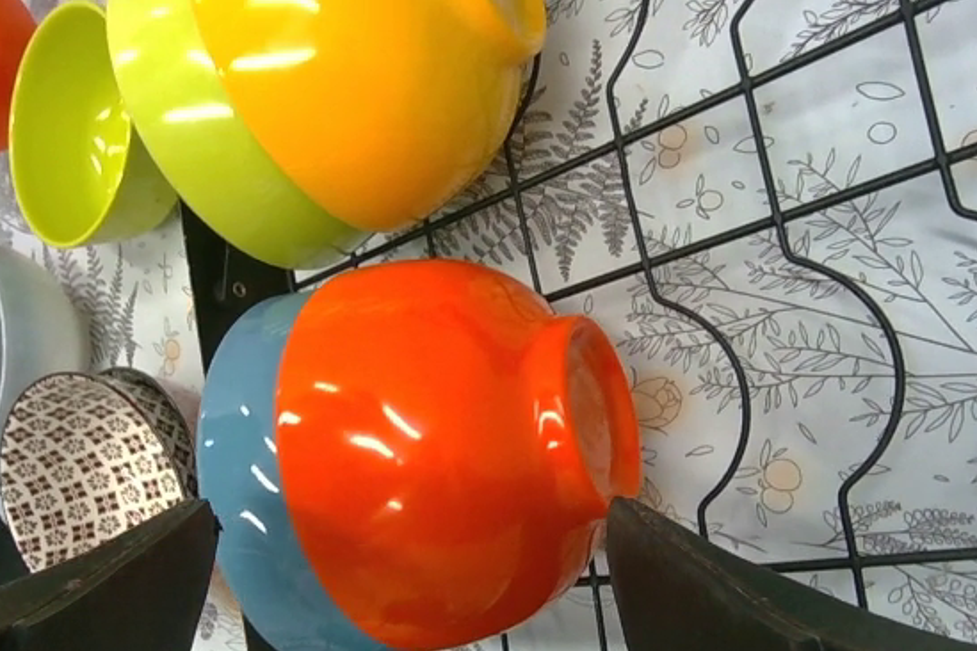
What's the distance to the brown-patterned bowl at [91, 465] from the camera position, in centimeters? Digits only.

34.1

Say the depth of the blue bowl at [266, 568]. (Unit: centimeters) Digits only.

16.6

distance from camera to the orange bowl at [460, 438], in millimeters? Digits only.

150

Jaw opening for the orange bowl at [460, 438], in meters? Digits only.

0.091

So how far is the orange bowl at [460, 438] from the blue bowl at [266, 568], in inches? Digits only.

2.3

